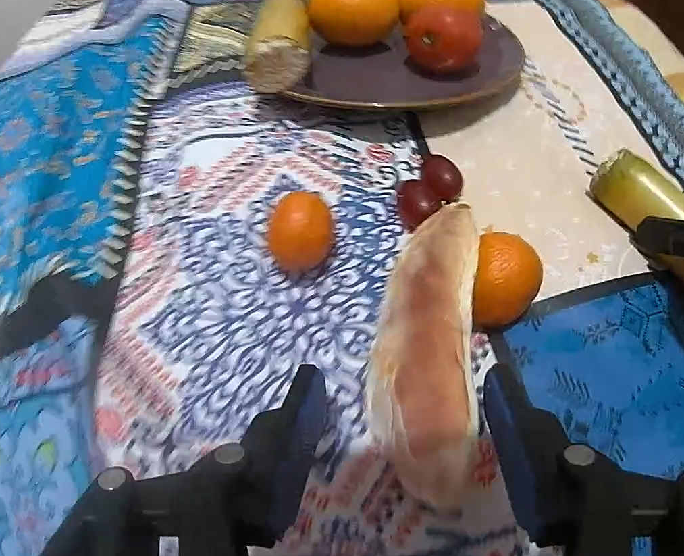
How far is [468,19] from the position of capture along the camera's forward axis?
0.213 meters

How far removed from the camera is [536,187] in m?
0.197

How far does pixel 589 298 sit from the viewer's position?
162mm

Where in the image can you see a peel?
(427, 348)

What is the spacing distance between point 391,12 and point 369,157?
0.119 m

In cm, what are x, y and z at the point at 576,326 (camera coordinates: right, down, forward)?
(9.9, 2.2, 15.6)

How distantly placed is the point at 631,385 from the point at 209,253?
0.197 metres

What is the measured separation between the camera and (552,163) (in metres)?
0.206

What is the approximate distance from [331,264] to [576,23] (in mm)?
331

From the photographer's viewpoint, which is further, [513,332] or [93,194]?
[93,194]

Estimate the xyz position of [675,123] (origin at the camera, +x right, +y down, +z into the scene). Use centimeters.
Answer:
(25.1, -12.1, 22.6)

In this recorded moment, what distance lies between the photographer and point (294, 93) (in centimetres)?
21.0

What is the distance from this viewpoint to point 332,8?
9.10 inches

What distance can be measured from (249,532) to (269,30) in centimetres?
22.3

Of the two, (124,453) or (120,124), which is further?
(120,124)

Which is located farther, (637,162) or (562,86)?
(562,86)

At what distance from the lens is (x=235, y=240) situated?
0.193m

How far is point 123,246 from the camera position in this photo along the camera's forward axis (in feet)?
0.658
